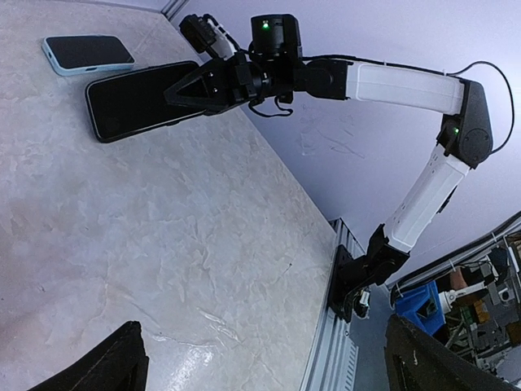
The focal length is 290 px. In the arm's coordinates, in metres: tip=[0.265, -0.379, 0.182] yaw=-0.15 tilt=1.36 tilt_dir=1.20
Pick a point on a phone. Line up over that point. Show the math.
Phone: pixel (78, 54)
Spot straight below the gripper: (108, 372)
Offset right in the picture ≈ -0.196 m
Offset up in the picture ≈ 0.320 m
Picture right, in the arm's axes = (cos(yaw), sin(yaw)) = (cos(-0.15), sin(-0.15)) = (0.989, -0.149)
Picture up, in the arm's axes = (-sin(yaw), cos(yaw)) = (0.149, 0.989)
Move = offset right * picture right + offset up * picture up = -0.196 * (0.989, -0.149) + 0.320 * (0.149, 0.989) = (-0.146, 0.346) m
Target = tip + move = (0.265, -0.379) + (-0.146, 0.346) = (0.119, -0.033) m
Distance to move = sqrt((-0.146)^2 + 0.346^2) = 0.376 m
Lined up to begin with (within 0.02 m)? 0.376 >= 0.02, so no
